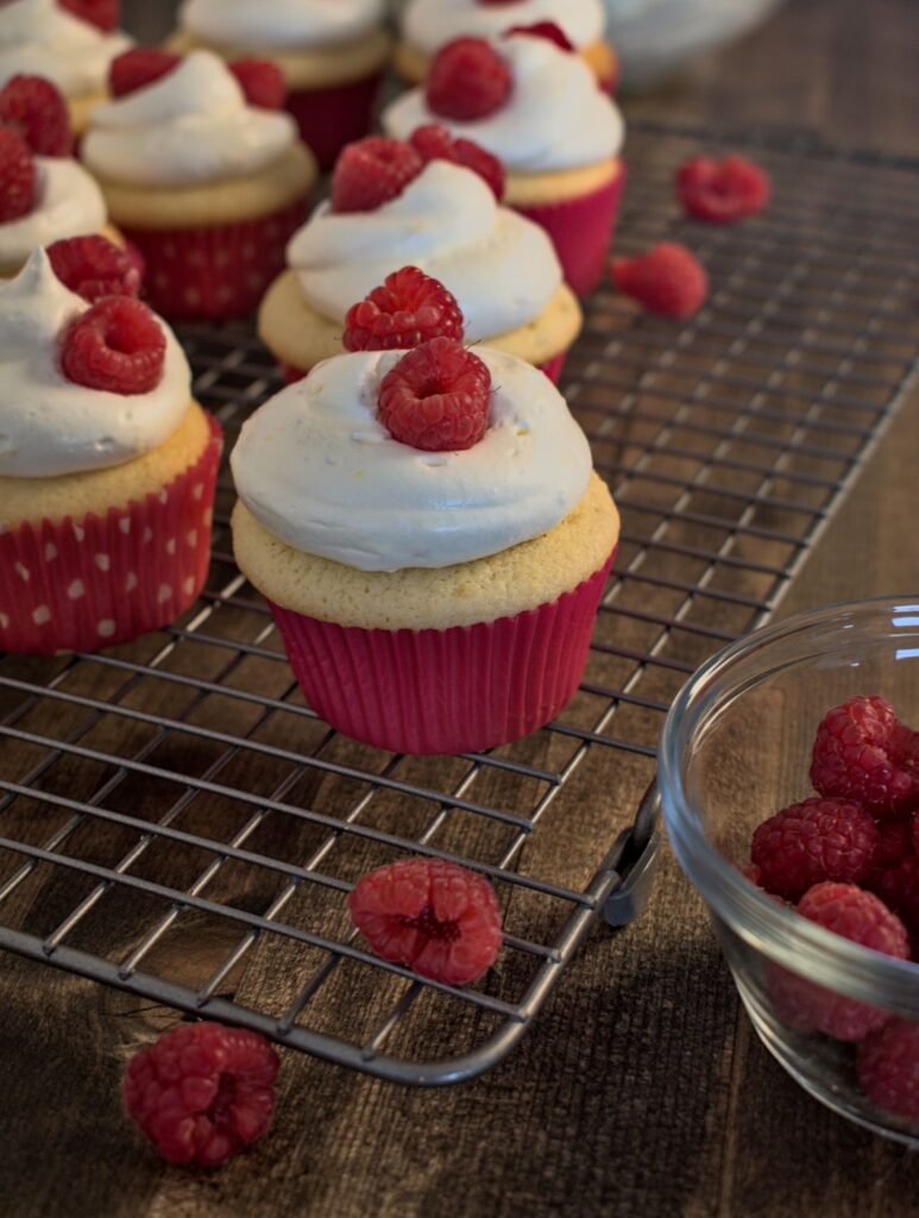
The estimated width of the fresh raspberry @ (856, 928) is 0.02 metres.
Measured along its longest side, the white frosting swirl @ (402, 484) is about 0.06 metres.
The true width of the cupcake @ (425, 541) is 0.08 metres.
The camera sees the pink cupcake liner @ (445, 675) at a depth of 0.46 metres.
